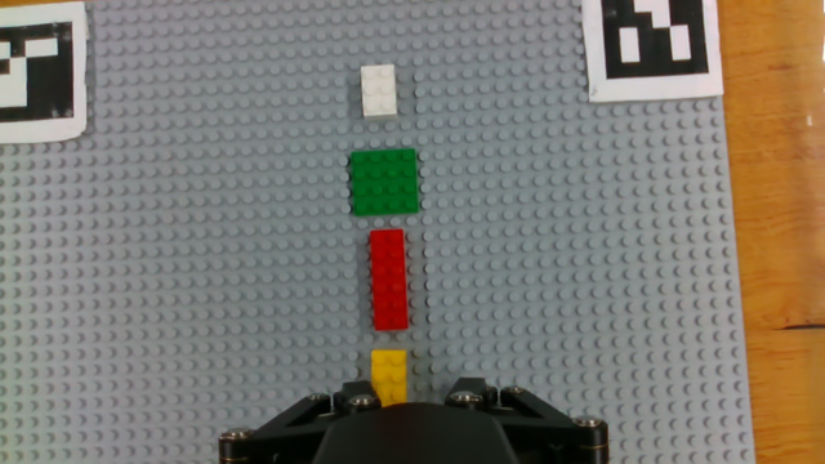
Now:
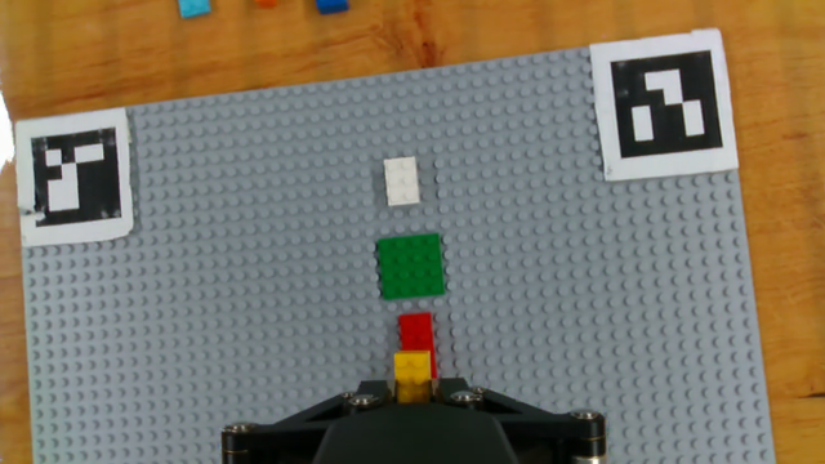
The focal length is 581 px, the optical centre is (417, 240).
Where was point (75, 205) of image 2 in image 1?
[22, 103]
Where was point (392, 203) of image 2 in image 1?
[368, 113]
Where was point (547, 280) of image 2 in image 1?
[525, 202]
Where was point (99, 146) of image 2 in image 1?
[53, 40]
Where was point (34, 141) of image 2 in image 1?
out of view
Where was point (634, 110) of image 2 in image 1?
[622, 31]
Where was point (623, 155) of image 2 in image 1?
[608, 76]
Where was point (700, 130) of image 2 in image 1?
[687, 55]
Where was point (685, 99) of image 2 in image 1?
[672, 24]
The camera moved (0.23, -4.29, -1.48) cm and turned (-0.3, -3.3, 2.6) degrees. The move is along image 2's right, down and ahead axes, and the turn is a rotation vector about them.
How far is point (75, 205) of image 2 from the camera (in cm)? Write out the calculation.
In image 1: (22, 103)
Lens distortion: small
Without the rotation = (22, 103) rotated by (0.3, 3.3, -2.6) degrees = (63, 122)
Shift in y = 122 − 205 = -83 px
Pixels from centre = 122 − 240 = -118 px
Depth = (focal length × move down − pixels from centre × move ahead) / shift = (581 × (-4.29) − (-118) × (-1.48)) / (-83) = (-2492.49 − 174.64) / (-83) = -2667.13 / (-83) = 32.1 cm
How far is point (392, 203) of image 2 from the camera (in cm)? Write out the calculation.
In image 1: (368, 113)
Lens distortion: small
Without the rotation = (368, 113) rotated by (0.3, 3.3, -2.6) degrees = (396, 112)
Shift in y = 112 − 203 = -91 px
Pixels from centre = 112 − 240 = -128 px
Depth = (focal length × move down − pixels from centre × move ahead) / shift = (581 × (-4.29) − (-128) × (-1.48)) / (-91) = (-2492.49 − 189.44) / (-91) = -2681.93 / (-91) = 29.5 cm
